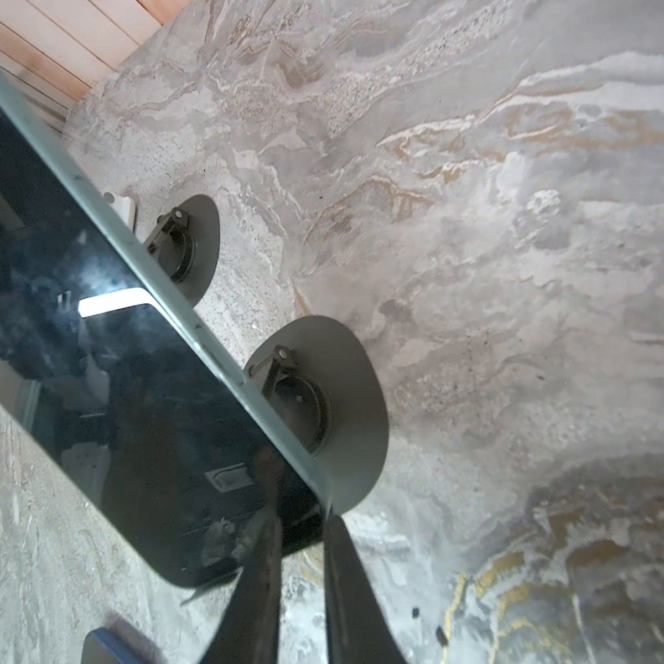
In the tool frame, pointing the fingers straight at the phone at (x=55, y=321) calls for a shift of 6.1 cm to the left and 4.6 cm up.
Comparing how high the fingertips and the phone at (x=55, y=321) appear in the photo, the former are lower.
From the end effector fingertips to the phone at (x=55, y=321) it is 8.0 cm.
